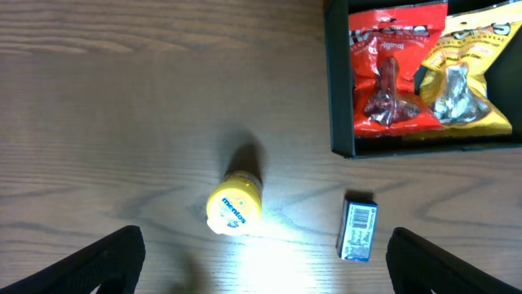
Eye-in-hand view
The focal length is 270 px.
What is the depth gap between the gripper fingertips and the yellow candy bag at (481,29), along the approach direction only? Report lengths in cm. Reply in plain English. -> Around 24.3 cm to go.
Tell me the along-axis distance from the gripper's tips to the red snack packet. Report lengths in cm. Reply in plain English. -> 24.0 cm or so.
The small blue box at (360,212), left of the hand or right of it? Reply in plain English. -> My answer: right.
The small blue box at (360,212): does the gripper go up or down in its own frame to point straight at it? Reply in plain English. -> You'd move down.
